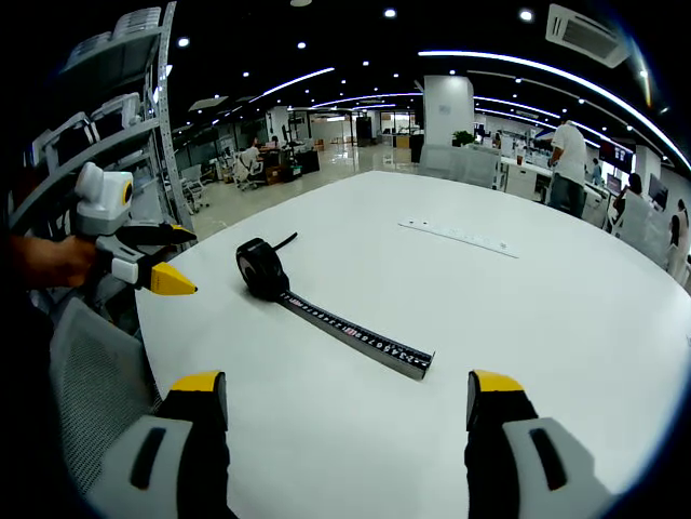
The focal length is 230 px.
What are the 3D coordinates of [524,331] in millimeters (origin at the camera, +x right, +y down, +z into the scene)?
(240, 88, 239)

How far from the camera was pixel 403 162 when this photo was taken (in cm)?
483.8

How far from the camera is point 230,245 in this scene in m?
0.509

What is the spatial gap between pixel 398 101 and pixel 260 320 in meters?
6.848

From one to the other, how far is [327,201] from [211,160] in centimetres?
636.3

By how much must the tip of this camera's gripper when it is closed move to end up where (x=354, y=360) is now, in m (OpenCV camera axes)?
(0.001, 0.043, 0.116)

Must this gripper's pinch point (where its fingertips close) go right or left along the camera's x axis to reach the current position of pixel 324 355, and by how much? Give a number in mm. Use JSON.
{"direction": "left", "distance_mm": 34}

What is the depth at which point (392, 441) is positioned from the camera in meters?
0.160

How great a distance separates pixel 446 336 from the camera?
0.842 feet

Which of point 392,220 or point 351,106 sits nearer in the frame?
point 392,220

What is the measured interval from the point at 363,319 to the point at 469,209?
530 millimetres

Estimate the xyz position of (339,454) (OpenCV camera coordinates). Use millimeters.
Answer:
(-9, 166, 153)

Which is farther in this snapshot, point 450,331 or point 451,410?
point 450,331

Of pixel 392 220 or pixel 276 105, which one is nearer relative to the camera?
pixel 392 220

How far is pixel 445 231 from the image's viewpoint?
0.493 m

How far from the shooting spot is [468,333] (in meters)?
0.255

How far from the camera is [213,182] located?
5298mm

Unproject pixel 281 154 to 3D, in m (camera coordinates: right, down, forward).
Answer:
(-1.510, -2.483, 4.415)

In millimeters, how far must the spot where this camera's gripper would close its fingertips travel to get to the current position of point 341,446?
106

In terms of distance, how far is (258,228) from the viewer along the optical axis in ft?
1.899

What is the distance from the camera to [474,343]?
0.790ft

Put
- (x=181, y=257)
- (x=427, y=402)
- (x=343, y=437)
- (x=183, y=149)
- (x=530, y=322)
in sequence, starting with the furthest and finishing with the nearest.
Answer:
1. (x=183, y=149)
2. (x=181, y=257)
3. (x=530, y=322)
4. (x=427, y=402)
5. (x=343, y=437)

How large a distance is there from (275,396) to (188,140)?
23.570 feet

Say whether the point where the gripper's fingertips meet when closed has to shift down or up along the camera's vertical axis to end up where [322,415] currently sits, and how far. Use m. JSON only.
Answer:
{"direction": "down", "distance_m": 0.082}

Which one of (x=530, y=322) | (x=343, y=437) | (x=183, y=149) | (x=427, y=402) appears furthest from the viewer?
(x=183, y=149)

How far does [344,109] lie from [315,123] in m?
0.930

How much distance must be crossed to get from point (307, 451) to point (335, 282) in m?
0.253
